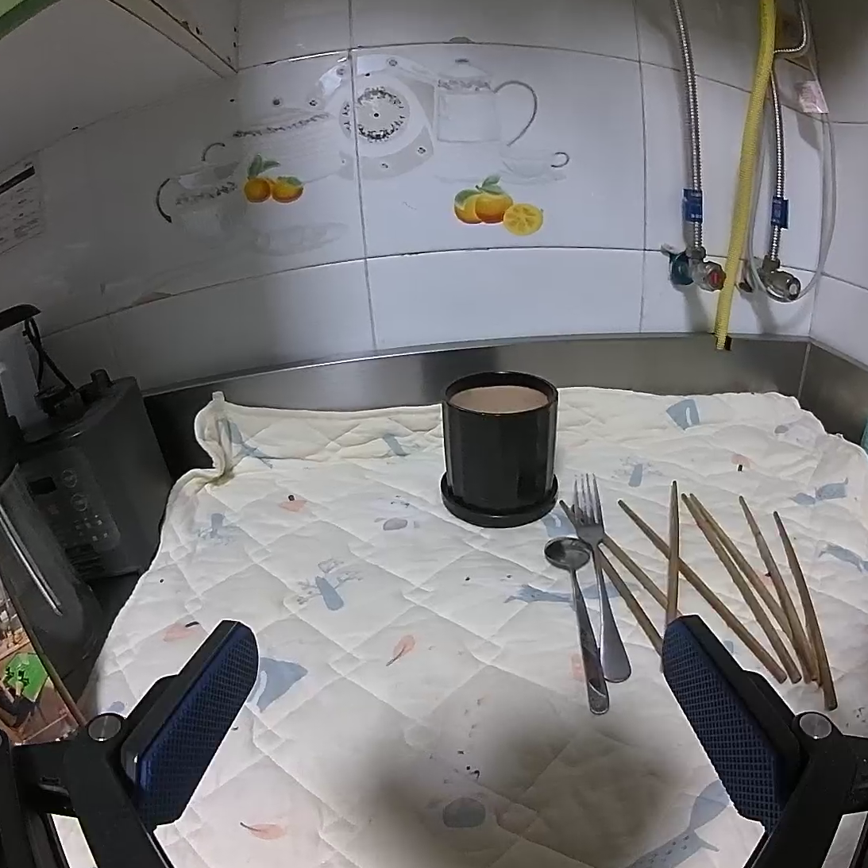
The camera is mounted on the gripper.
camera proximity the metal spoon located at (565,552) vs the quilted cloth - The quilted cloth
estimated depth of the black cylindrical holder located at (498,480) - 0.423 m
grip width for the black cylindrical holder located at (498,480) - 0.096 m
straight-line distance the metal spoon located at (565,552) to the black cylindrical holder located at (498,480) - 0.084 m
